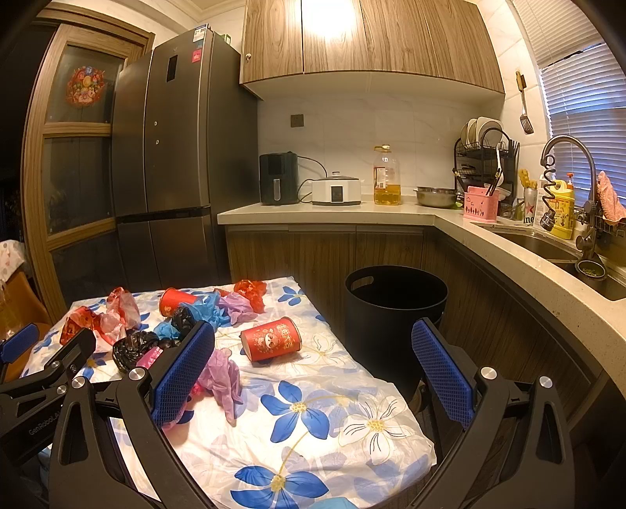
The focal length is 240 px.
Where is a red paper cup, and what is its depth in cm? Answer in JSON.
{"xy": [270, 340], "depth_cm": 35.5}
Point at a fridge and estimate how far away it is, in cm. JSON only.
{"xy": [183, 143], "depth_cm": 86.9}
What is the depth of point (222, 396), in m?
0.278
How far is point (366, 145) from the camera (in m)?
1.384
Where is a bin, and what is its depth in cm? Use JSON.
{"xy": [385, 299], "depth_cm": 60.0}
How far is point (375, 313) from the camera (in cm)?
40.0
